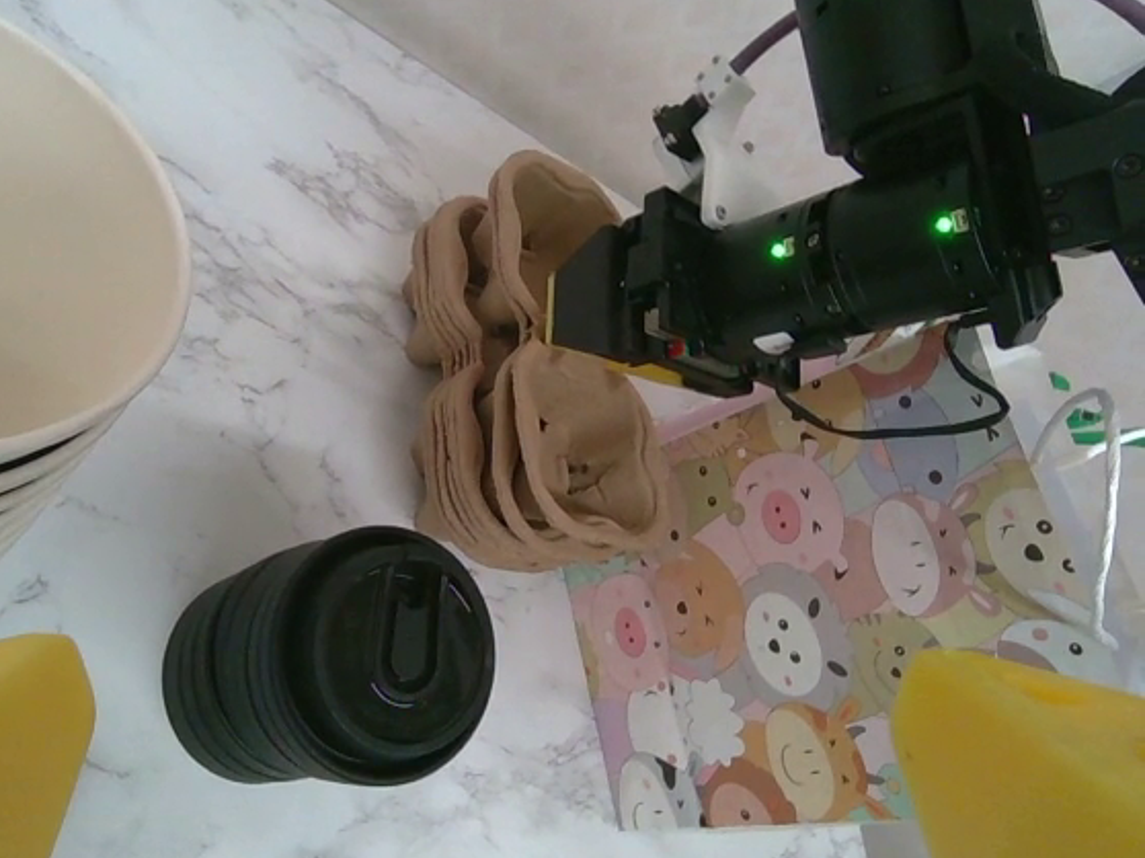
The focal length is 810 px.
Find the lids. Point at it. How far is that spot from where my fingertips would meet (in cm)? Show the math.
Where the fingertips would meet: pixel (493, 684), depth ≈ 9.5 cm
Lids: pixel (331, 653), depth ≈ 25.8 cm
Ahead = object depth - fingertip depth = 25.8 - 9.5 = 16.3 cm
Right of the fingertips ≈ -5.1 cm
Down from the fingertips ≈ 4.1 cm
Distance = √(ahead² + right² + down²) = √(16.3² + (-5.1)² + 4.1²) = 17.6 cm
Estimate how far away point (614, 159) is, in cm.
74.3
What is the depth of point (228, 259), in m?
0.42
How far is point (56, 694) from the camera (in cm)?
8.8
